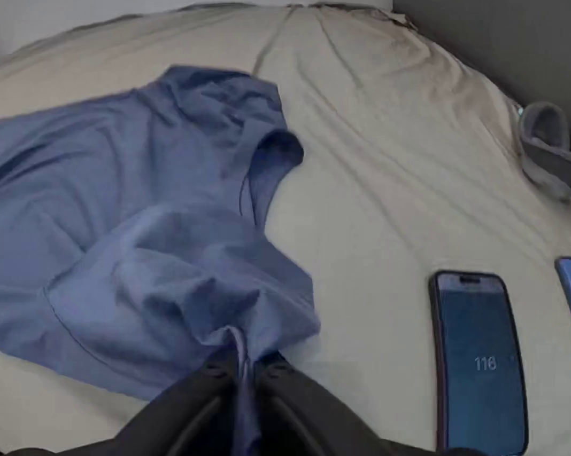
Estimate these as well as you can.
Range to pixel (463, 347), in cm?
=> 20.0 centimetres.
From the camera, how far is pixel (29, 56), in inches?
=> 31.5 inches.
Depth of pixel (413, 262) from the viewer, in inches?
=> 10.1 inches.
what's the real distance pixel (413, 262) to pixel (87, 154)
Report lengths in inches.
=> 15.9 inches.
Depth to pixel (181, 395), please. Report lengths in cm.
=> 7.6 centimetres.
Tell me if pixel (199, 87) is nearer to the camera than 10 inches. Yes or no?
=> No.
